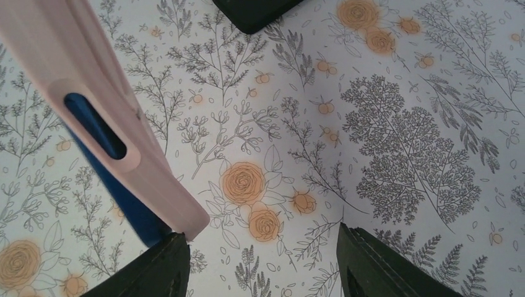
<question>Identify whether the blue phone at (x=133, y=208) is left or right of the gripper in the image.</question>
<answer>left</answer>
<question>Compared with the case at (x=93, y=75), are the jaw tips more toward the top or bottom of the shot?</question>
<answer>bottom</answer>
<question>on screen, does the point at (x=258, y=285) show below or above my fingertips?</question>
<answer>below</answer>
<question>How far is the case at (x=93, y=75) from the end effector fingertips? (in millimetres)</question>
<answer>76</answer>
